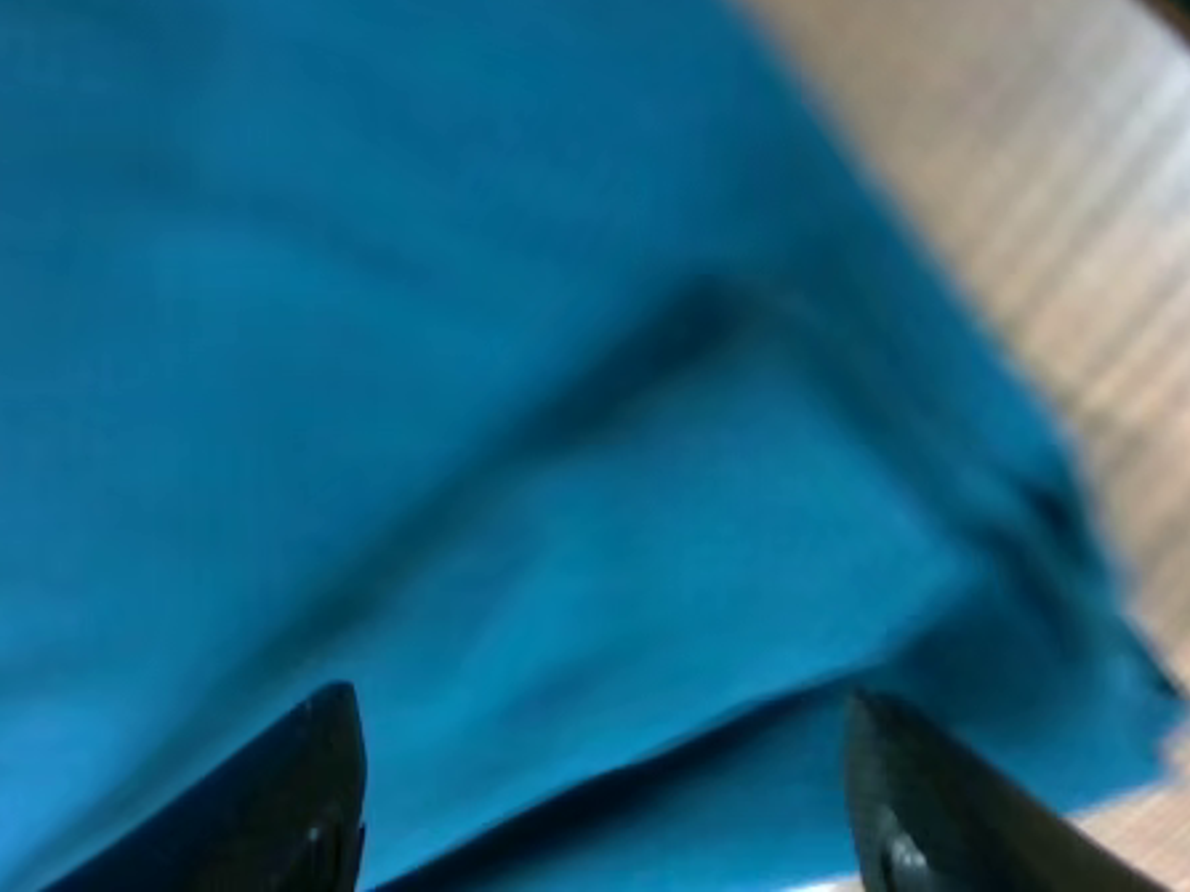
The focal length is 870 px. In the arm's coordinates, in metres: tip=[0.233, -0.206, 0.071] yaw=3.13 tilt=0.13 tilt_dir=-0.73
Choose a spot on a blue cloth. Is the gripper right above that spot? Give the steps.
Blue cloth: at (379, 347)
Spot straight below the gripper: (662, 470)
Error right in the picture ≈ -0.052 m
Error up in the picture ≈ 0.022 m
Picture right, in the arm's axes = (cos(yaw), sin(yaw)) = (cos(3.13), sin(3.13)) = (-1.000, 0.012)
Picture up, in the arm's axes = (-sin(yaw), cos(yaw)) = (-0.012, -1.000)
Move = error right · picture right + error up · picture up = -0.052 · (-1.000, 0.012) + 0.022 · (-0.012, -1.000) = (0.052, -0.023) m
New position = tip + move = (0.233, -0.206) + (0.052, -0.023) = (0.285, -0.229) m
Length of the move = √(0.052² + (-0.023)²) = 0.057 m
Lined up (within 0.02 m)? 0.057 ≥ 0.02, so no
